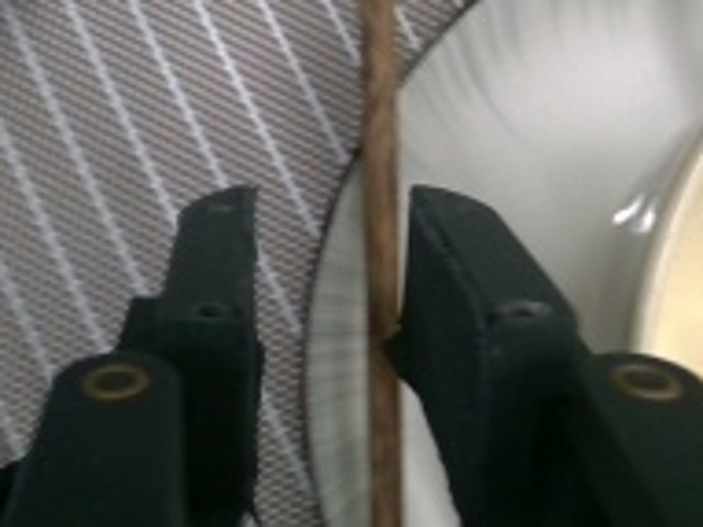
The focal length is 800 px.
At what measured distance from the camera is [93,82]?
0.169 m

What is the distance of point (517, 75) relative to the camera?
0.161 metres

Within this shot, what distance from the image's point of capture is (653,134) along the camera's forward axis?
0.170 meters

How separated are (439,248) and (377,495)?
0.053 meters

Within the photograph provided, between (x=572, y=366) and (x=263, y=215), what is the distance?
105 mm

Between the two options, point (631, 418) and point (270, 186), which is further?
point (270, 186)

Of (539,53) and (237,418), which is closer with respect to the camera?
(237,418)

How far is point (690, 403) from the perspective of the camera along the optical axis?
0.236ft

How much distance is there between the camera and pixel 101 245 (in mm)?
168

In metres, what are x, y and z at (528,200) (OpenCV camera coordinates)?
(0.035, -0.013, 0.166)

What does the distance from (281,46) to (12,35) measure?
0.060 metres

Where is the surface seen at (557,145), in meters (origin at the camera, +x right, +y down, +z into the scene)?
(0.041, -0.024, 0.167)

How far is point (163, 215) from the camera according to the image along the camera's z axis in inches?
6.66

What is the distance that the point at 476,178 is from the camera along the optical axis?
0.164 m

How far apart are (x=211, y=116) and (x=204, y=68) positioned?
11 mm

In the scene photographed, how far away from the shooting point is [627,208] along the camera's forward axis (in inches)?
6.65

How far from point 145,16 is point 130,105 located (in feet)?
0.066

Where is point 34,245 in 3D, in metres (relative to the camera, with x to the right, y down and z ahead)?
(-0.068, -0.004, 0.167)

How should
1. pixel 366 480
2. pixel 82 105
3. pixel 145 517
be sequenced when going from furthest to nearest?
1. pixel 82 105
2. pixel 366 480
3. pixel 145 517

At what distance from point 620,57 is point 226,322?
0.123 metres

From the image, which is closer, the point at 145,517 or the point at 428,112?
the point at 145,517

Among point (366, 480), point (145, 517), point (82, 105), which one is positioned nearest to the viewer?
point (145, 517)

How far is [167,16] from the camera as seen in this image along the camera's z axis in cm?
17.1
